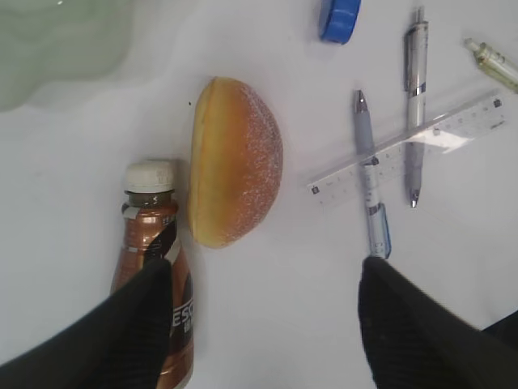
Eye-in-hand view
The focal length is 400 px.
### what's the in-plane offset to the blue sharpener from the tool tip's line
4.9 cm to the right, then 7.9 cm up.

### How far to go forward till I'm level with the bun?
13.0 cm.

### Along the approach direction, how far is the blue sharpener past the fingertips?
18.1 cm.

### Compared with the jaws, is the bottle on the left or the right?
Left.

